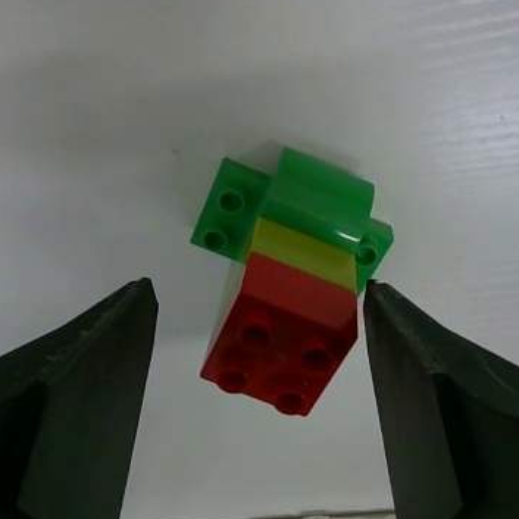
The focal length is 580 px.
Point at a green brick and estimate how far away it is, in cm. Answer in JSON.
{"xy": [240, 187], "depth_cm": 18.8}
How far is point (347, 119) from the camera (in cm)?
18.3
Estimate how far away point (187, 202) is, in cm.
20.1
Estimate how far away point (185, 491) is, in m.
0.281
